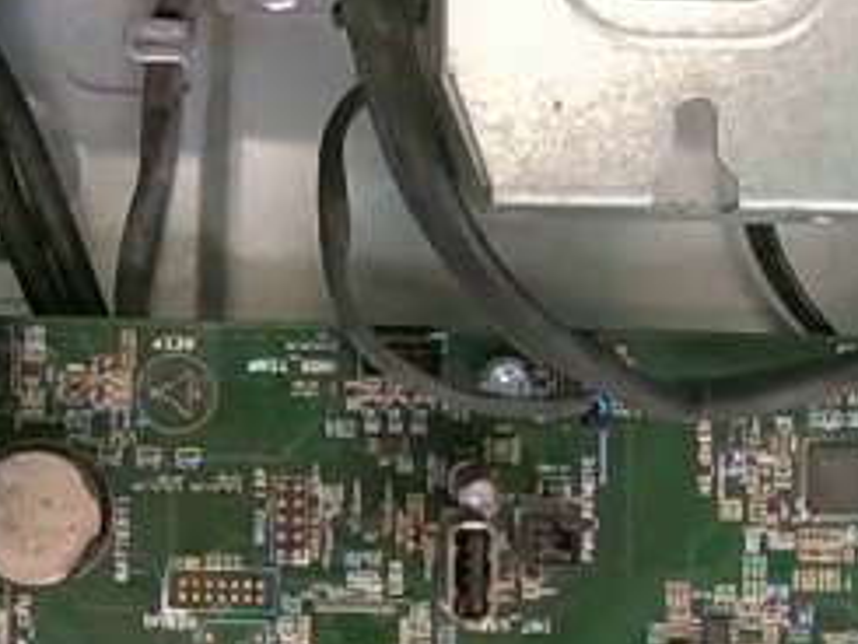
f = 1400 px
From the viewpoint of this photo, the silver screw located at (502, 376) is 212 mm away.
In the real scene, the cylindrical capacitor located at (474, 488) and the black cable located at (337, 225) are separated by 49 mm, point to point.
